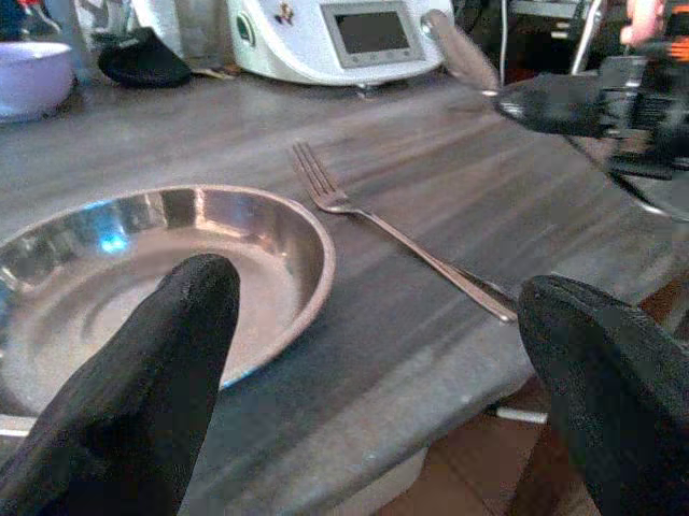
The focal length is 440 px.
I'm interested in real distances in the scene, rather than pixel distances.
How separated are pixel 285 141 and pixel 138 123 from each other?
6.71 inches

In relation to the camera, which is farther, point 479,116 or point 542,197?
point 479,116

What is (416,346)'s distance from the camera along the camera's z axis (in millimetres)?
189

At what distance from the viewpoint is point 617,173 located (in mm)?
229

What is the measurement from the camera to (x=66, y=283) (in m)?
0.204

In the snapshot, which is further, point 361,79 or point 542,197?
point 361,79

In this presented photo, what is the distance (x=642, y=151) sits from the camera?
205 millimetres

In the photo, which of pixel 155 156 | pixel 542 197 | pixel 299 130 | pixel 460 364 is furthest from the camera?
pixel 299 130

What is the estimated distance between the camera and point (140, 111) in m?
0.483

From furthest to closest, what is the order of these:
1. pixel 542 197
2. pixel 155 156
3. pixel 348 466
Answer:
pixel 155 156 → pixel 542 197 → pixel 348 466

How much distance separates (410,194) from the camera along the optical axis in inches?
12.09

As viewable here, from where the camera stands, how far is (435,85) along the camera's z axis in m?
0.558

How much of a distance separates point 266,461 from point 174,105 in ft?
1.510

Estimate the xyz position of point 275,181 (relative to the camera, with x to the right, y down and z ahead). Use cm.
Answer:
(-5.5, -5.7, 32.6)

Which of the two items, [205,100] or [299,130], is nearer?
[299,130]

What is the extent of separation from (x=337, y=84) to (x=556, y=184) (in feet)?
0.944

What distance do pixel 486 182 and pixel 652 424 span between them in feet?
0.917

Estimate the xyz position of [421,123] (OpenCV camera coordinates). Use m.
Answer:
(0.073, -0.135, 0.439)

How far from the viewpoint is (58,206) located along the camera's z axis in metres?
0.299

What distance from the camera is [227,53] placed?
0.647 metres

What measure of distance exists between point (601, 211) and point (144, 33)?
0.547 meters

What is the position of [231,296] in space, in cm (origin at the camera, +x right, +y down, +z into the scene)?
(-2.6, 0.9, 9.8)

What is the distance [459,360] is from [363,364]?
1.58 inches
